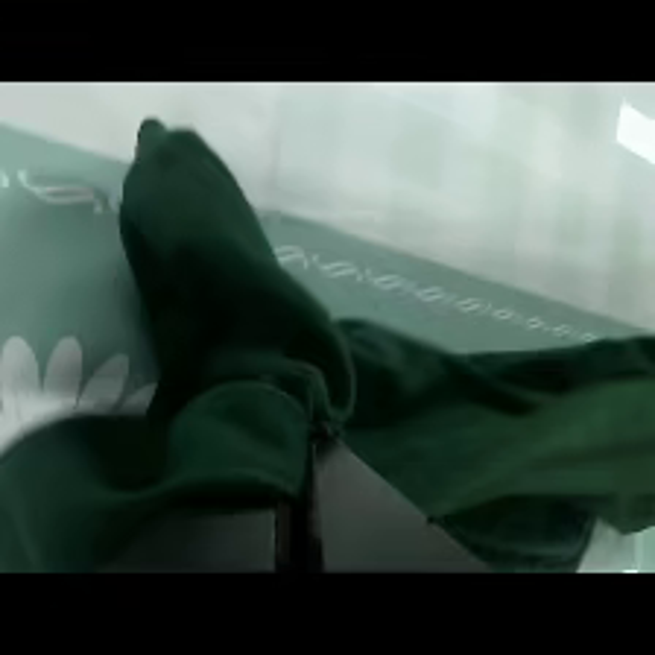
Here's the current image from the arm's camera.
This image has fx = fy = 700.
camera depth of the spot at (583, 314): 48cm.
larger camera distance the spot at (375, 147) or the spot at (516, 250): The spot at (516, 250).
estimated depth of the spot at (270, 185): 32cm.
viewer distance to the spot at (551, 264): 46cm.
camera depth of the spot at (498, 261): 42cm.
